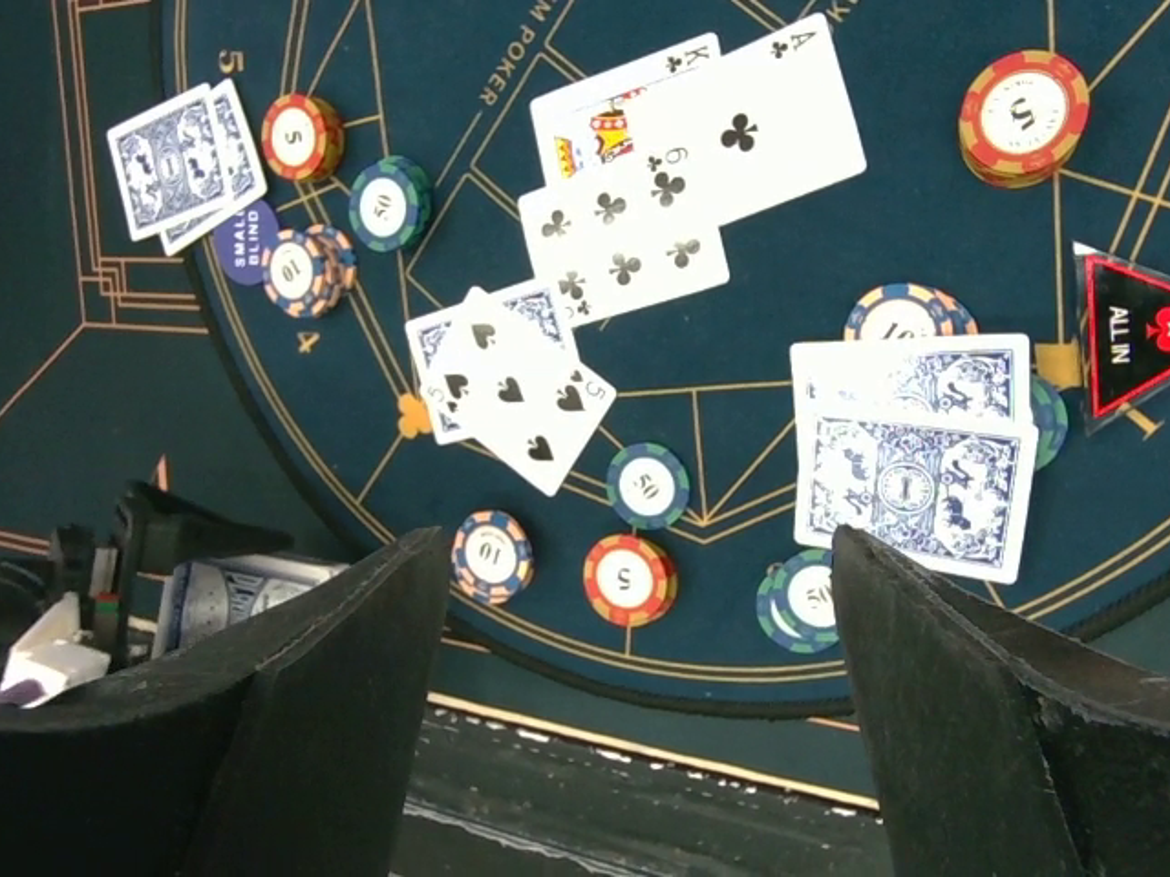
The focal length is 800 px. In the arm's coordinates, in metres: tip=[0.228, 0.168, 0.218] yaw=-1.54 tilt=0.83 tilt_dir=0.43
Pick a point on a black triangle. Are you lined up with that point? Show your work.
Black triangle: pixel (1159, 333)
Spot straight below the gripper: (821, 483)
Offset right in the image ≈ 0.117 m
Offset up in the image ≈ 0.058 m
Image right, in the arm's axes = (cos(yaw), sin(yaw)) = (cos(-1.54), sin(-1.54)) = (0.031, -1.000)
Image up, in the arm's axes = (-sin(yaw), cos(yaw)) = (1.000, 0.031)
Move = offset right × image right + offset up × image up = 0.117 × (0.031, -1.000) + 0.058 × (1.000, 0.031) = (0.062, -0.115) m
Goal = tip + move = (0.228, 0.168) + (0.062, -0.115) = (0.290, 0.053) m
Distance to move = √(0.062² + (-0.115)²) = 0.131 m
Lined up (within 0.02 m)? 0.131 ≥ 0.02, so no
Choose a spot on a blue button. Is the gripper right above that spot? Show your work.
Blue button: pixel (245, 243)
Spot straight below the gripper: (821, 483)
Offset right in the image ≈ -0.302 m
Offset up in the image ≈ 0.118 m
Image right, in the arm's axes = (cos(yaw), sin(yaw)) = (cos(-1.54), sin(-1.54)) = (0.031, -1.000)
Image up, in the arm's axes = (-sin(yaw), cos(yaw)) = (1.000, 0.031)
Move = offset right × image right + offset up × image up = -0.302 × (0.031, -1.000) + 0.118 × (1.000, 0.031) = (0.109, 0.306) m
Goal = tip + move = (0.228, 0.168) + (0.109, 0.306) = (0.337, 0.474) m
Distance to move = √(0.109² + 0.306²) = 0.325 m
Lined up (within 0.02 m)? 0.325 ≥ 0.02, so no
